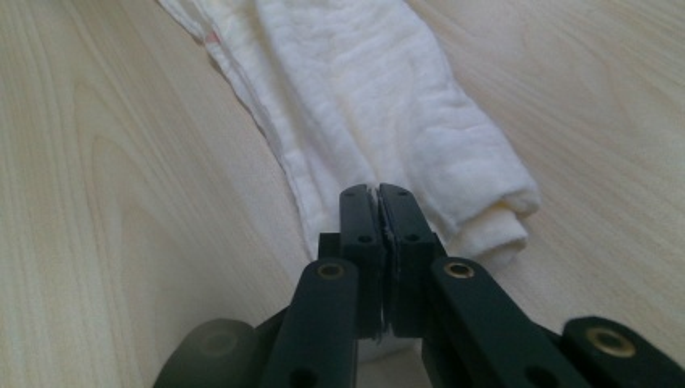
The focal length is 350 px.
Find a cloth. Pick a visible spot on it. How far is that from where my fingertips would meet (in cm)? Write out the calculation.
Where the fingertips would meet: at (369, 220), depth ≈ 11.2 cm
Cloth: at (333, 65), depth ≈ 13.6 cm
Ahead = object depth − fingertip depth = 13.6 − 11.2 = 2.4 cm
Right of the fingertips ≈ -1.2 cm
Down from the fingertips ≈ -5.9 cm
Distance = √(ahead² + right² + down²) = √(2.4² + (-1.2)² + (-5.9)²) = 6.5 cm
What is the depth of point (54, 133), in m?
0.154
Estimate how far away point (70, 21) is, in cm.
19.2
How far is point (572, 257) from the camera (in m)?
0.106
